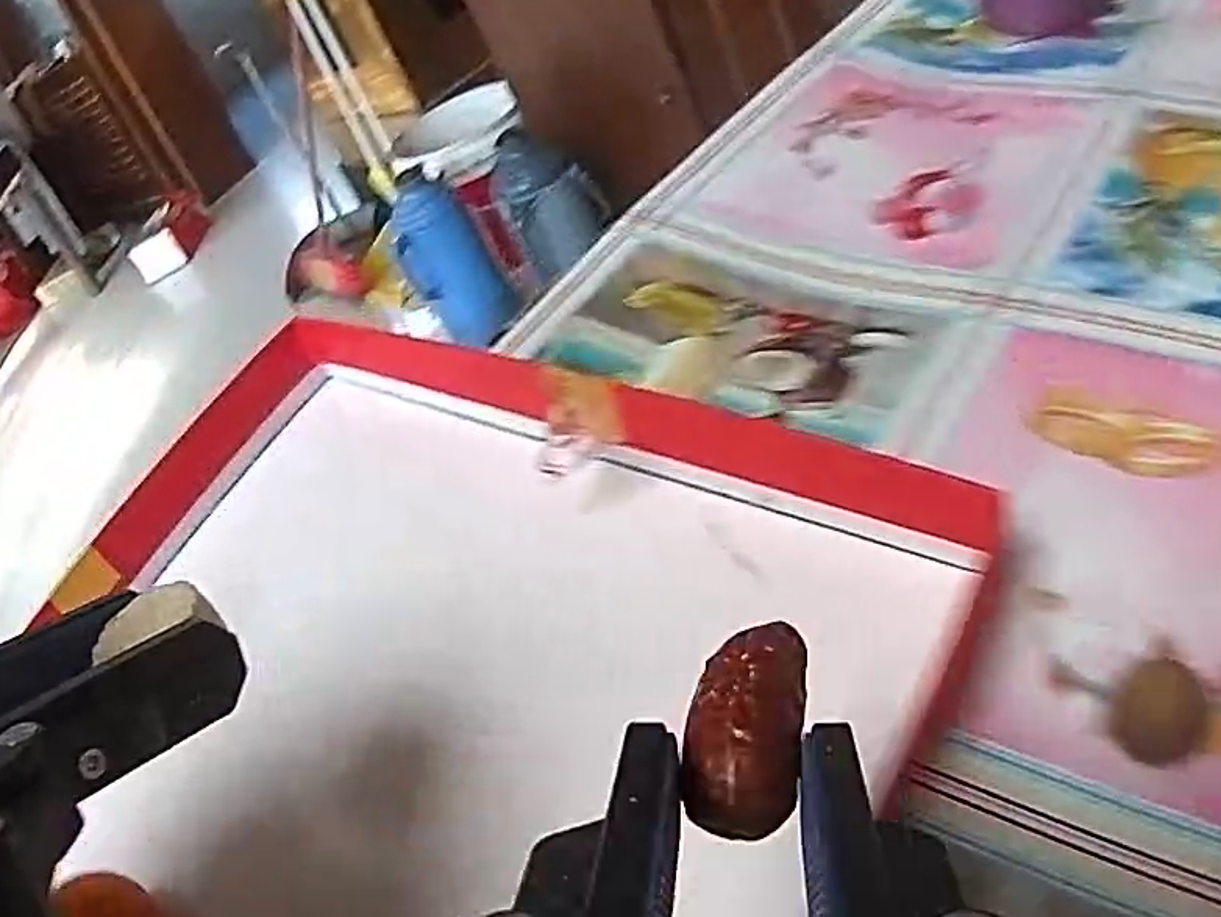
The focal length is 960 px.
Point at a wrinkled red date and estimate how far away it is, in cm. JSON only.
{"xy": [751, 697], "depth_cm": 12.5}
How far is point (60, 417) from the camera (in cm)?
234.3
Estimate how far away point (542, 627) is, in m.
0.24
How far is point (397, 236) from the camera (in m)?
1.59
